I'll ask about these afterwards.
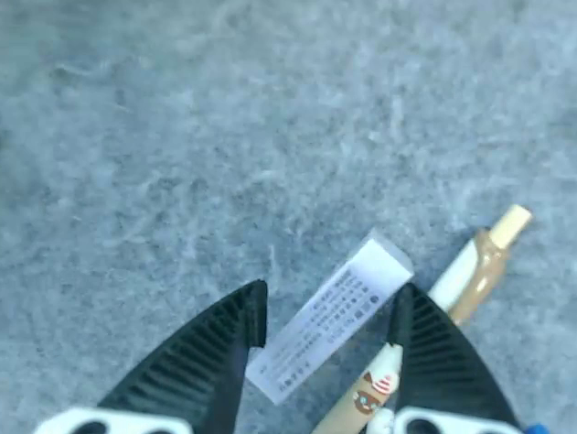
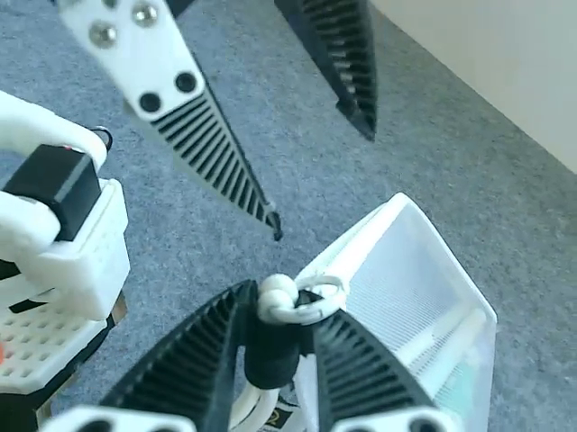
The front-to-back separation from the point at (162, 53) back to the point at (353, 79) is 4 cm.
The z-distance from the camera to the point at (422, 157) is 44 cm.
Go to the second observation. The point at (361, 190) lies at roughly 39 cm from the camera.
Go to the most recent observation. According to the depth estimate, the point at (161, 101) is 11 cm from the camera.
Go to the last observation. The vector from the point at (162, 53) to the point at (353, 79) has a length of 7 cm.
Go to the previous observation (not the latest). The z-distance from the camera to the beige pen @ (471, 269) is 11 cm.
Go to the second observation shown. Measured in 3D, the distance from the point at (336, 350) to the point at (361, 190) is 30 cm.
